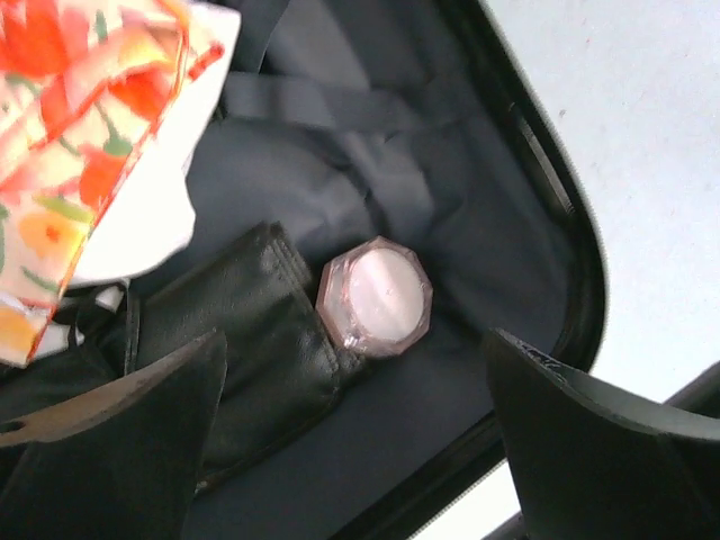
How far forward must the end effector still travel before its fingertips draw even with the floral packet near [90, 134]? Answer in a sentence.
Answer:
Along where the gripper points, the separation between its tips and the floral packet near [90, 134] is 6.9 cm.
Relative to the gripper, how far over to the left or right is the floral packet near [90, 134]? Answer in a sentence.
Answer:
The off-center distance of the floral packet near [90, 134] from the gripper centerline is 10.5 cm to the left.
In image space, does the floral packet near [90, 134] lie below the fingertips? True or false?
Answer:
False.
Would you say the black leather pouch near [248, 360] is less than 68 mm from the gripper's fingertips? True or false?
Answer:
False
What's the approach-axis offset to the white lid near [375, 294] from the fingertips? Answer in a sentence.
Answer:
Depth-wise, along the approach, the white lid near [375, 294] lies in front of the fingers by 6.9 cm.
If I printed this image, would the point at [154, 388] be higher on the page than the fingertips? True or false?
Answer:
False.
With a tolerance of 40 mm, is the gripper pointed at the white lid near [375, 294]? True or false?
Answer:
False
